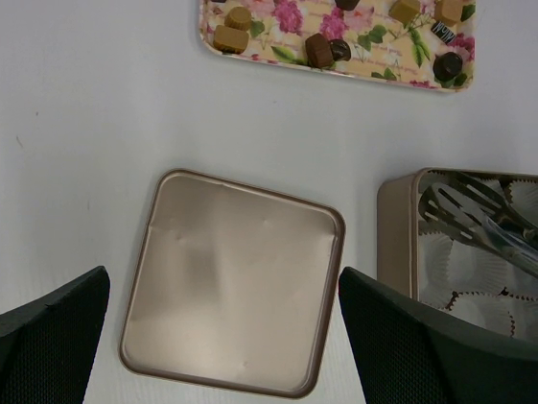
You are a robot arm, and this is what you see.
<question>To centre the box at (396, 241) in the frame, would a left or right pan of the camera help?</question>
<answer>right</answer>
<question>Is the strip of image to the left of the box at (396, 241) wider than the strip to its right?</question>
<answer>yes</answer>
